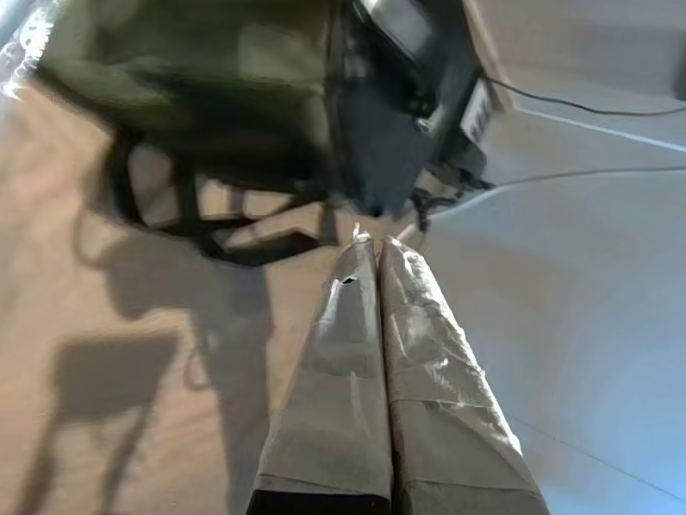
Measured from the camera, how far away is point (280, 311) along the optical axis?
0.76 m

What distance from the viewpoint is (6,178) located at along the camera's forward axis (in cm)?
36.6

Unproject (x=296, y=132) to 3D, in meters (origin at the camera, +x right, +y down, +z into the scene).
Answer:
(-0.030, -0.076, 0.346)

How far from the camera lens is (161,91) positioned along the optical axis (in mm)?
334

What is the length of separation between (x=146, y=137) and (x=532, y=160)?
779 mm

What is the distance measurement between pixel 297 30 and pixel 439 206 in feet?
2.78

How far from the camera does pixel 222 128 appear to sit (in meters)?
0.37

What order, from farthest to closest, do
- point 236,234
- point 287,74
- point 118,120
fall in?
point 236,234 → point 118,120 → point 287,74

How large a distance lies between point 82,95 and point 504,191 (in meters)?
0.82

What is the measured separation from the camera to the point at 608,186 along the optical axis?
0.97 metres

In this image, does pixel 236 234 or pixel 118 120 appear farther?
pixel 236 234

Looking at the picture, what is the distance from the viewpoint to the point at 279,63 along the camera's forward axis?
293 mm

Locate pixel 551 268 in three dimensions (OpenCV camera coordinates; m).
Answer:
(0.360, 0.020, 0.998)

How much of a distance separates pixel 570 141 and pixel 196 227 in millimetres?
734

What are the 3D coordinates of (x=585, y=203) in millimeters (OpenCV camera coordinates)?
(412, -92, 985)

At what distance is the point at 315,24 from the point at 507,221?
32.31 inches

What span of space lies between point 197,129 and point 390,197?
16.6cm

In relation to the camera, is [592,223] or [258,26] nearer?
[258,26]

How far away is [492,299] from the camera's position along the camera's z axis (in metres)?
1.04

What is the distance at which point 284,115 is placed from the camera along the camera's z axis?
12.94 inches

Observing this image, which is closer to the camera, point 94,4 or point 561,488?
point 94,4

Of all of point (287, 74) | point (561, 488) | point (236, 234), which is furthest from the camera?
point (561, 488)

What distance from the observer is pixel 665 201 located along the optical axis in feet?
3.04
